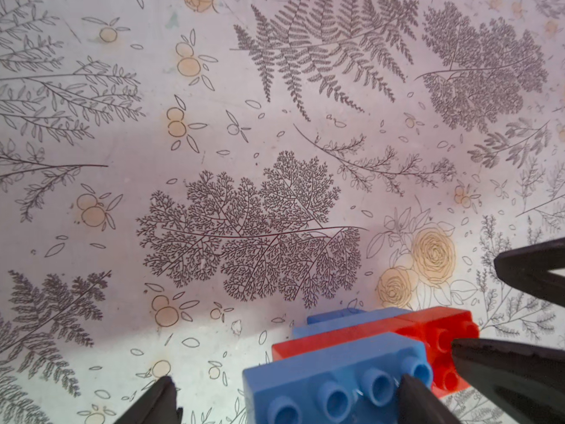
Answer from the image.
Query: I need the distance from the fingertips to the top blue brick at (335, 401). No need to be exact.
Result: 18 mm
